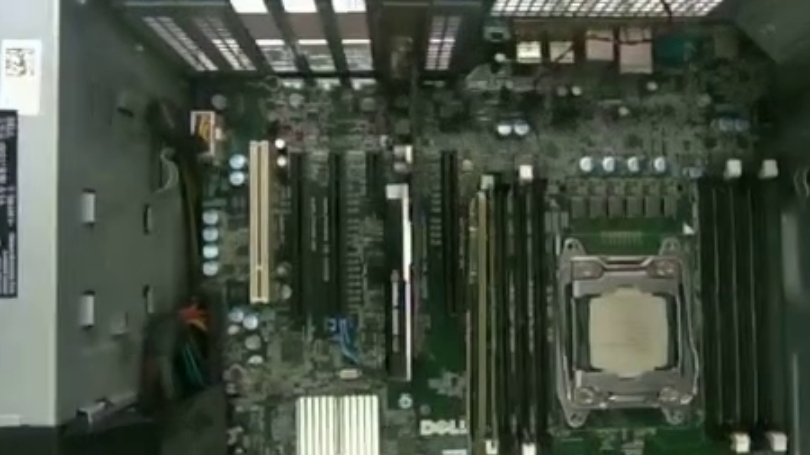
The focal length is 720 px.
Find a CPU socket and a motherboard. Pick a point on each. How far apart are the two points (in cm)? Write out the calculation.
CPU socket: pixel (627, 333), depth ≈ 38.7 cm
Motherboard: pixel (342, 333), depth ≈ 37.4 cm
Offset in the image plane ≈ 15.3 cm
Depth offset = 38.7 − 37.4 = 1.3 cm
Total distance = √(offset in the image plane² + depth offset²) = √(15.3² + 1.3²) = 15.4 cm
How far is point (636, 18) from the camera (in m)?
0.366
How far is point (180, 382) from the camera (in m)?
0.339
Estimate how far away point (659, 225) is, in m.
0.398
